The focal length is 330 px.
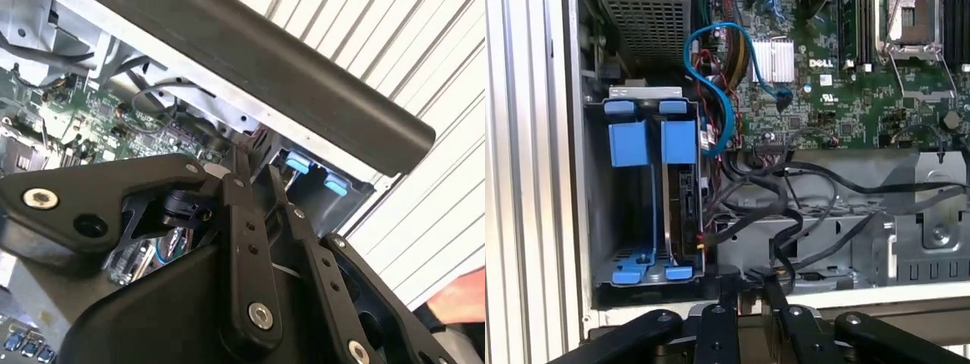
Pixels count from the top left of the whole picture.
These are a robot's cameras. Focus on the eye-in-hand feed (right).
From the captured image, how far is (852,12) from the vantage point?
1.117 ft

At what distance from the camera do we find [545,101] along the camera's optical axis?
34.4cm

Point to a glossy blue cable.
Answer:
(731, 121)

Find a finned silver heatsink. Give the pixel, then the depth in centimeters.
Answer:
[772, 60], 34.7 centimeters

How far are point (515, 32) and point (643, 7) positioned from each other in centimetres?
21.9

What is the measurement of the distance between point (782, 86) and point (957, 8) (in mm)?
219

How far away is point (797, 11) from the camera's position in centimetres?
35.4

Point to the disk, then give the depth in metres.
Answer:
[683, 202], 0.209 metres

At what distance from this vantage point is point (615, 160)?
20.1cm

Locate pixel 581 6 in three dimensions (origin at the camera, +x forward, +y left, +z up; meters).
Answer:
(0.196, 0.087, 0.105)

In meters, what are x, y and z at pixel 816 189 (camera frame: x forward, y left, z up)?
(0.374, -0.100, -0.008)

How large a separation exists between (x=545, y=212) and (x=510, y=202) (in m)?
0.04

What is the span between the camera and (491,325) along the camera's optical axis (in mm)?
340

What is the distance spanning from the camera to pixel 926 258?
0.959ft

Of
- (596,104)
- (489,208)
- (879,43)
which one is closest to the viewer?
(596,104)

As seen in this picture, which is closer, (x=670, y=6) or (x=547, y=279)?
(x=670, y=6)

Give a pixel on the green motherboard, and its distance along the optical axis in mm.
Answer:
(848, 93), 365 mm

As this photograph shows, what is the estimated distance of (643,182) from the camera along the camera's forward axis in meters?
0.35

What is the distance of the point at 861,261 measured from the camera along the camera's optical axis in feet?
0.87

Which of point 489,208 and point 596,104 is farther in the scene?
point 489,208

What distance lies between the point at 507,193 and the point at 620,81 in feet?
0.69
